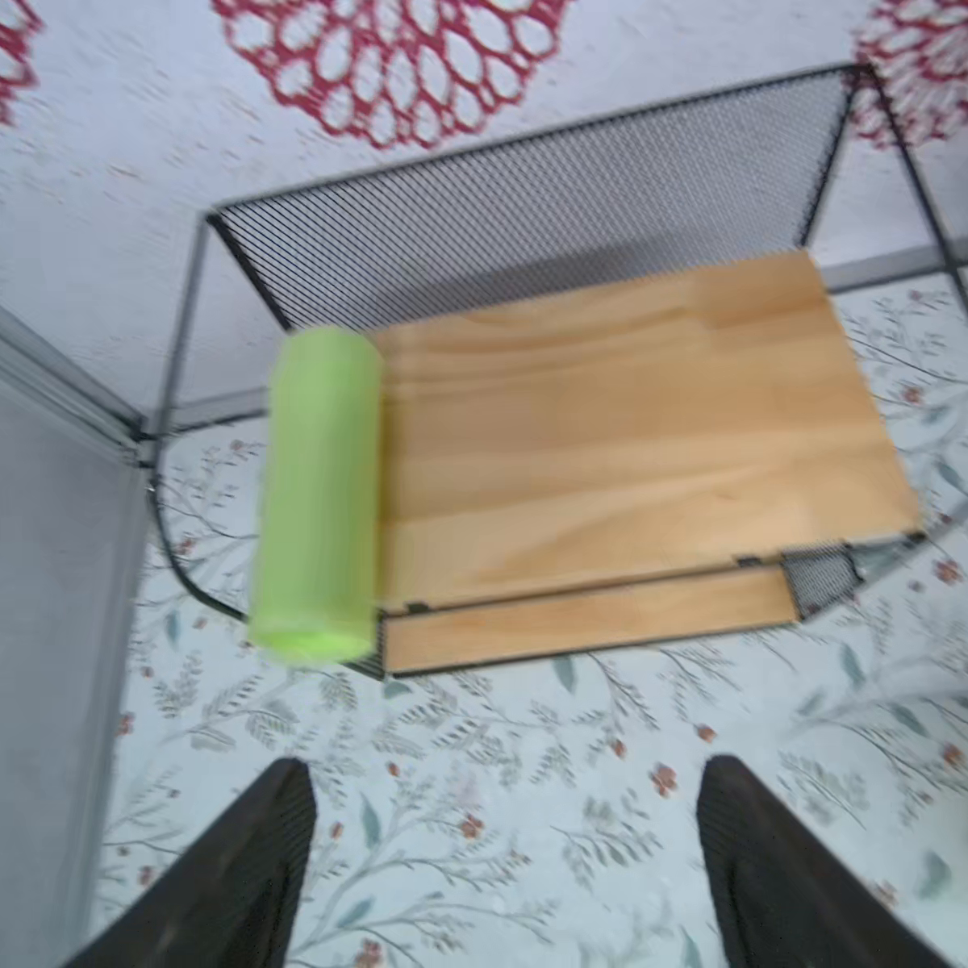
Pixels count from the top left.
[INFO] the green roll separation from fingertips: 0.146 metres
